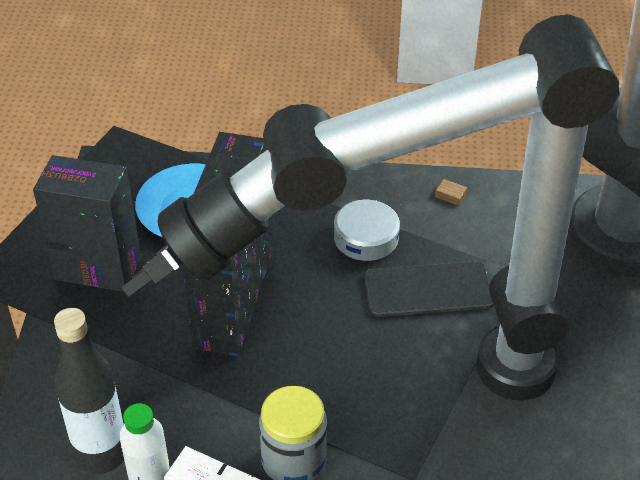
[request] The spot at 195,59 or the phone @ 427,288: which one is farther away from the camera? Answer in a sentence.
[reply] Looking at the spot at 195,59 and the phone @ 427,288, the one further back is the spot at 195,59.
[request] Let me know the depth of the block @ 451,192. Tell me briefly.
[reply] The camera depth at the block @ 451,192 is 1.58 m.
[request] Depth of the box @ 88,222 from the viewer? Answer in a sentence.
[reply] From where the picture was taken, the box @ 88,222 is about 1.39 m away.
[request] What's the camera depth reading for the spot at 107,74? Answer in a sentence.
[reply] From where the picture was taken, the spot at 107,74 is about 3.04 m away.
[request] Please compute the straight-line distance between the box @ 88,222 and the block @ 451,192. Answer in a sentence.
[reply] The 3D distance between the box @ 88,222 and the block @ 451,192 comes to 0.49 m.
